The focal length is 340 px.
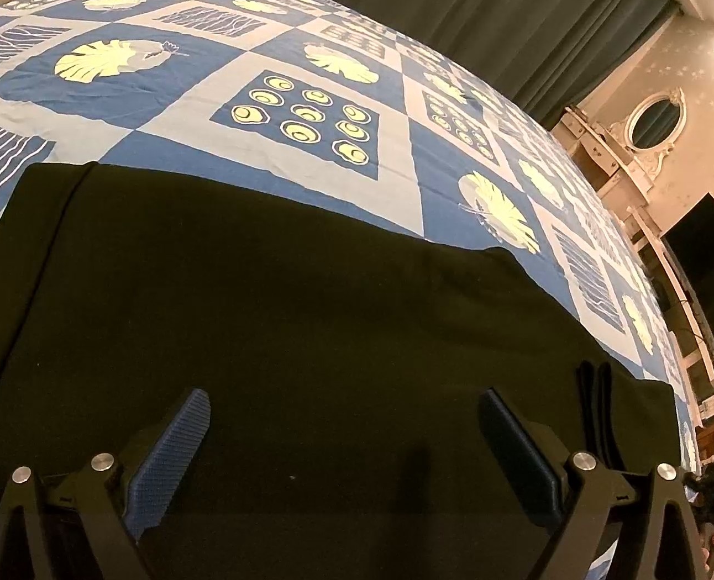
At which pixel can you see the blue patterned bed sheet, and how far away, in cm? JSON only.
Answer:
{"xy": [321, 53], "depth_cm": 44.1}

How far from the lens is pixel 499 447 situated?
90mm

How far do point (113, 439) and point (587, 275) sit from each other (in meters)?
0.566

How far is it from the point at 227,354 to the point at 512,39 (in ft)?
10.739

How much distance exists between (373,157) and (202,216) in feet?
0.616

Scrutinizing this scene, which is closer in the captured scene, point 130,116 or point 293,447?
point 293,447

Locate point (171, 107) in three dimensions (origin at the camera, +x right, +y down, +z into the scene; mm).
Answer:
(-147, -148, 212)

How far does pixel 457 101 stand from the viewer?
655mm

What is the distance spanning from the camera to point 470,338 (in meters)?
0.195

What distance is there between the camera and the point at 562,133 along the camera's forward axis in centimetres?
244.3

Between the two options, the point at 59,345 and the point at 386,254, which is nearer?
the point at 59,345

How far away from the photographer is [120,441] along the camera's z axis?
0.286 feet

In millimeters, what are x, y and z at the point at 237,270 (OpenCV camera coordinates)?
(-55, -9, 150)

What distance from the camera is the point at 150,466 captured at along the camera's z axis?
0.198 feet

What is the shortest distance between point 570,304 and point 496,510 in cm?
29.0

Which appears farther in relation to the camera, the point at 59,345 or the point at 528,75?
the point at 528,75

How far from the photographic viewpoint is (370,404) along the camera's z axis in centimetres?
14.3

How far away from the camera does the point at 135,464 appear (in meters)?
0.059

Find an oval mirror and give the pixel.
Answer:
(655, 120)
